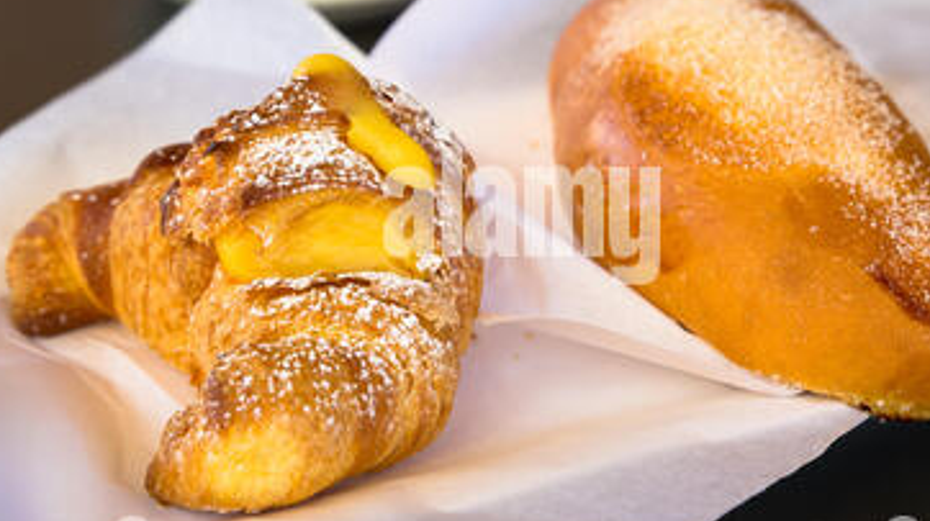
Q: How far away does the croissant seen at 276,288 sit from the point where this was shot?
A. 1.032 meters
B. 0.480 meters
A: B
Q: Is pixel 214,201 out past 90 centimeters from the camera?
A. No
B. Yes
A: A
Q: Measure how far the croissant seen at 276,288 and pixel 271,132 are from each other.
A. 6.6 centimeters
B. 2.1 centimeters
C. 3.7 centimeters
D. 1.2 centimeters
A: C
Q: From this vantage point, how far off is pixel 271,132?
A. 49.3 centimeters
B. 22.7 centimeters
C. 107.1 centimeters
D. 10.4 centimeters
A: A
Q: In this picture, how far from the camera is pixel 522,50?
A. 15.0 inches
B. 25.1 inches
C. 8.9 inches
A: B
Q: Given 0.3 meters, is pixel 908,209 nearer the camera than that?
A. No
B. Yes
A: A
